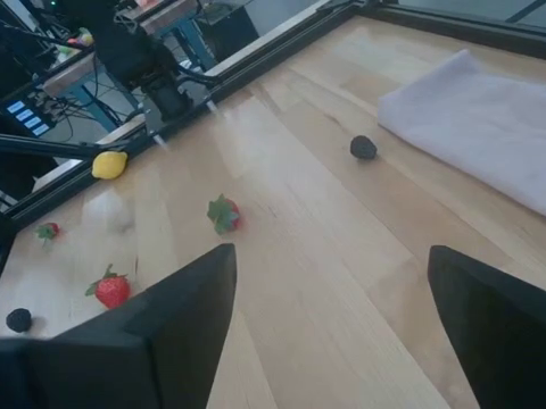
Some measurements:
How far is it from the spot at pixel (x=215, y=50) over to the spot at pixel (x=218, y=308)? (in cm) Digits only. 251.0
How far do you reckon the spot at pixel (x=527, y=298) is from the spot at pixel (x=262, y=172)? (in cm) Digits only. 39.5
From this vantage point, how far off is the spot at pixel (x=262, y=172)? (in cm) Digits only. 45.4
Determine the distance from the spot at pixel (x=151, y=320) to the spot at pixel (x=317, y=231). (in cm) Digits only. 28.6
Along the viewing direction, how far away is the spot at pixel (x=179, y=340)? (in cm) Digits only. 6.7
